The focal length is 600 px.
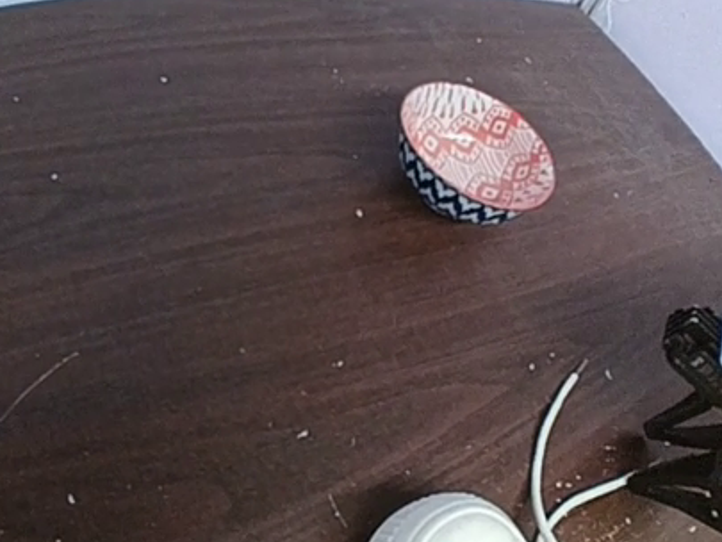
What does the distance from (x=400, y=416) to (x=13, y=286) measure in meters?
0.23

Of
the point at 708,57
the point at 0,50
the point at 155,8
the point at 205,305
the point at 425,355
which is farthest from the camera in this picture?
the point at 708,57

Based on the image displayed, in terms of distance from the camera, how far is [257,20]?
0.50 meters

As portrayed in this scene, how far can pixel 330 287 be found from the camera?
35.9 cm

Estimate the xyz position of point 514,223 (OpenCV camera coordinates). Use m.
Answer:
(0.117, -0.036, 0.446)

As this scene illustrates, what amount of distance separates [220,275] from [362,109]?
7.86 inches

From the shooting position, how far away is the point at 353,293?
363 mm

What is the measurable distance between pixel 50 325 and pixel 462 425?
0.24m

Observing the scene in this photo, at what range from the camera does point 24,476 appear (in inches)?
9.48

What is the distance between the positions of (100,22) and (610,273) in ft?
1.51

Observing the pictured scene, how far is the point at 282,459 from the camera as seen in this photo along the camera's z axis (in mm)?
291

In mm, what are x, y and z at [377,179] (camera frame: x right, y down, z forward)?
(12, -65, 425)

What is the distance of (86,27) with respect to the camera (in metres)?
0.43

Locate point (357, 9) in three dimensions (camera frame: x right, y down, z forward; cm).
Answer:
(0.0, -25.8, 55.8)

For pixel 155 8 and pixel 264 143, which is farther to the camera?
pixel 155 8

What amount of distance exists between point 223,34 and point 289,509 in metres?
0.38

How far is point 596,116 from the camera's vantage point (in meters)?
0.59

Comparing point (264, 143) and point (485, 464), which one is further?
point (264, 143)

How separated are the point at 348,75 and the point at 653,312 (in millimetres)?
316

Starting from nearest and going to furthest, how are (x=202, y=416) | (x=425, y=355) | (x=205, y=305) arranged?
1. (x=202, y=416)
2. (x=205, y=305)
3. (x=425, y=355)

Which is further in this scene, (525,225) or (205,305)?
(525,225)

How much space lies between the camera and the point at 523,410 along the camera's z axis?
0.35 metres

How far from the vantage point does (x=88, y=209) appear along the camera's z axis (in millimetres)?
334
